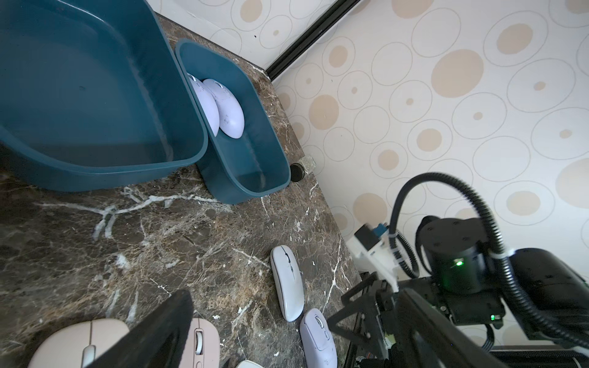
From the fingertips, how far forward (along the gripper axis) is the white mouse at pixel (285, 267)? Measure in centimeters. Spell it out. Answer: eighteen centimetres
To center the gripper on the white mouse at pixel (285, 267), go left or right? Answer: left
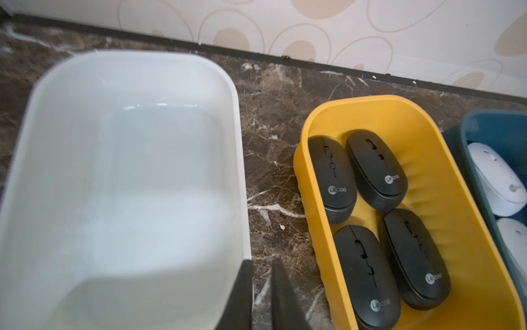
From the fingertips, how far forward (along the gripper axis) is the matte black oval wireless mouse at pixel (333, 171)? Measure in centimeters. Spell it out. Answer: twelve centimetres
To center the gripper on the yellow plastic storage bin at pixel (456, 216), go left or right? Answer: right
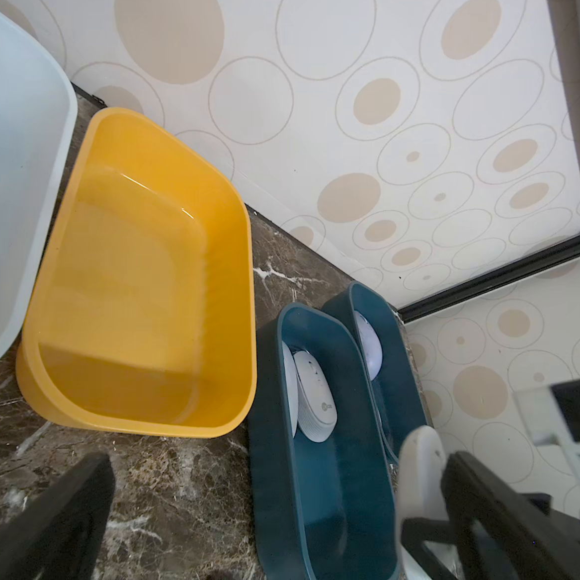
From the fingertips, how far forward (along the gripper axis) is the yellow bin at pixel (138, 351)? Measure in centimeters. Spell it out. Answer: sixteen centimetres
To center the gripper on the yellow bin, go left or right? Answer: left
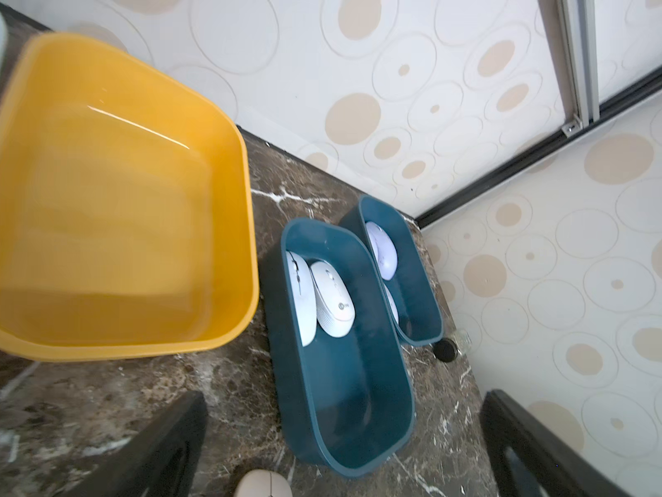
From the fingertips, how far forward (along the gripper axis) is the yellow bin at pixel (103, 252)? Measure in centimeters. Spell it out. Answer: fourteen centimetres
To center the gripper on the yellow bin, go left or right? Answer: left
